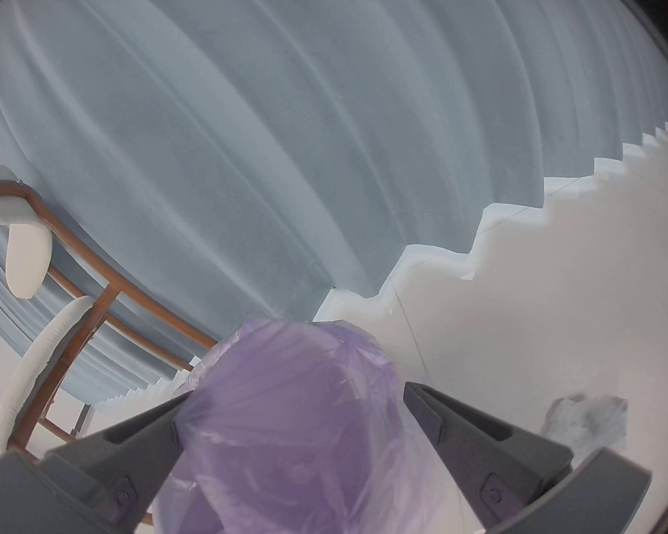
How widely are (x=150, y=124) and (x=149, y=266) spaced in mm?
275

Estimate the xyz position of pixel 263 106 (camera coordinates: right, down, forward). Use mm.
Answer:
(-81, -201, 219)

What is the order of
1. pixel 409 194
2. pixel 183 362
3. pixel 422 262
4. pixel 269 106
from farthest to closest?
pixel 183 362 → pixel 422 262 → pixel 409 194 → pixel 269 106

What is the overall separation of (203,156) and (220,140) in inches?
1.49

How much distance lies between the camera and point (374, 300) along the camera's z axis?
451 mm

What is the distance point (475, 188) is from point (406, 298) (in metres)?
0.266

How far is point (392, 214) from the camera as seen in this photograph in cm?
42.9

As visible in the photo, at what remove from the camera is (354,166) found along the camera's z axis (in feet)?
1.082

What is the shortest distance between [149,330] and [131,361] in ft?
0.878

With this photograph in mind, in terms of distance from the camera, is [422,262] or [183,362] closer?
[422,262]

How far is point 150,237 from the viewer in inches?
13.51

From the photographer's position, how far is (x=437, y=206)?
35.4cm

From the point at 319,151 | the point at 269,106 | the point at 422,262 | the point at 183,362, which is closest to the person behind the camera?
the point at 269,106

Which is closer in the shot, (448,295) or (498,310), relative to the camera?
(498,310)

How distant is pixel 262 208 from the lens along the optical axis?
0.360 m

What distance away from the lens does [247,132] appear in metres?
0.243

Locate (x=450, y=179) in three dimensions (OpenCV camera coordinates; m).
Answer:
(0.180, -0.135, 0.299)

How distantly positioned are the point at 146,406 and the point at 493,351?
4.061 ft

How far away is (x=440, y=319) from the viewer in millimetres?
357

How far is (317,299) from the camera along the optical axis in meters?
0.457

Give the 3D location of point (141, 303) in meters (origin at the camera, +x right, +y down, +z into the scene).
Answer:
(-0.379, 0.064, 0.314)

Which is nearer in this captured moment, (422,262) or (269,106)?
(269,106)

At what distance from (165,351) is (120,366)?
0.409 meters
